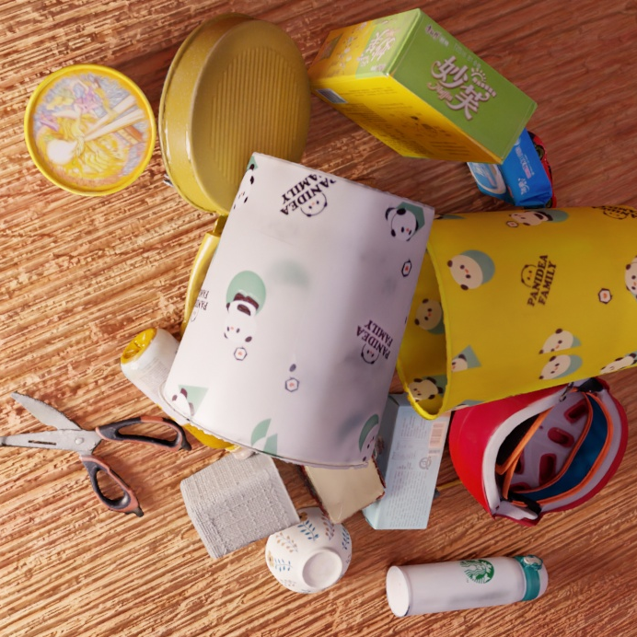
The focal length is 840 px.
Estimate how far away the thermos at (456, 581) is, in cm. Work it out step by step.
Edges: (386, 592), (548, 577)
Actual size across the view ≈ 22.4 cm
Size in the image = √((548 − 386)² + (592 − 577)²) = 163 px
Distance from the camera = focal length × actual size ÷ size in the image = 840 × 22.4 ÷ 163 = 115.4 cm
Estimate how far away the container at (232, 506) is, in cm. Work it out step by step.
Edges: (191, 521), (281, 479)
Actual size across the view ≈ 11.8 cm
Size in the image = √((281 − 191)² + (521 − 479)²) = 99 px
Distance from the camera = focal length × actual size ÷ size in the image = 840 × 11.8 ÷ 99 = 100.1 cm
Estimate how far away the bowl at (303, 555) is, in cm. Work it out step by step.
Edges: (278, 581), (342, 525)
Actual size across the view ≈ 10.9 cm
Size in the image = √((342 − 278)² + (581 − 525)²) = 85 px
Distance from the camera = focal length × actual size ÷ size in the image = 840 × 10.9 ÷ 85 = 107.7 cm
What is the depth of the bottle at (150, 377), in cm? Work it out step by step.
Edges: (133, 338), (250, 455)
Actual size across the view ≈ 18.9 cm
Size in the image = √((250 − 133)² + (455 − 338)²) = 165 px
Distance from the camera = focal length × actual size ÷ size in the image = 840 × 18.9 ÷ 165 = 96.2 cm
